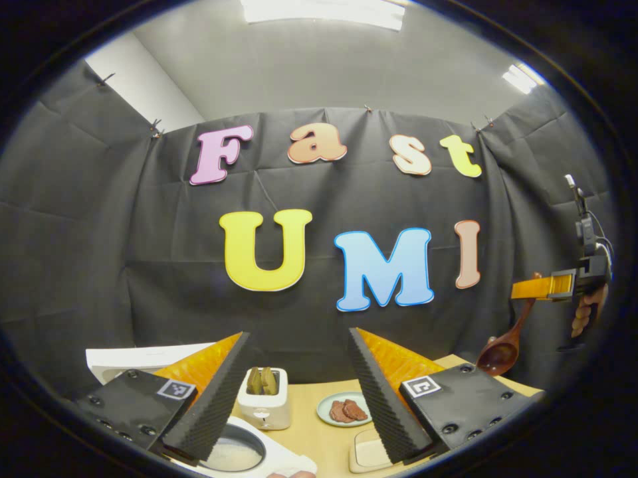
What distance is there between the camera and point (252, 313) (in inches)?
28.01

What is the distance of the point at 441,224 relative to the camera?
0.735 meters

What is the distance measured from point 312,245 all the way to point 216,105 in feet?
8.422

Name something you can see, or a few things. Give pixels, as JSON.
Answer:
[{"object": "wooden spoon", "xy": [501, 348]}, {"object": "open rice cooker", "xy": [235, 451]}]

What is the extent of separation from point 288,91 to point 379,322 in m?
2.579

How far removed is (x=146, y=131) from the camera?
2.594 ft

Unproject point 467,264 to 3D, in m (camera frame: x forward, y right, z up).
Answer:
(0.681, 0.588, -0.109)

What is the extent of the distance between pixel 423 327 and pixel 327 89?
2.566 m

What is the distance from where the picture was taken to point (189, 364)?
0.277 ft

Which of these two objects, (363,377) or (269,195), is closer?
(363,377)

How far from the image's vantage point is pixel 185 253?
2.435ft

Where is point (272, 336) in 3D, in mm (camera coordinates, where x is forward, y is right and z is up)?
(701, -164, -416)

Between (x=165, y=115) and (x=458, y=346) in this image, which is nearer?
(x=458, y=346)

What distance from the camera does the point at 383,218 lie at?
0.762m

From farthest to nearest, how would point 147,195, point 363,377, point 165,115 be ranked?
point 165,115, point 147,195, point 363,377

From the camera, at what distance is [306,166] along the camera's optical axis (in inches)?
32.89

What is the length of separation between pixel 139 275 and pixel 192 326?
0.368 m

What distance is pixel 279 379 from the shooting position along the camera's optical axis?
0.513 meters
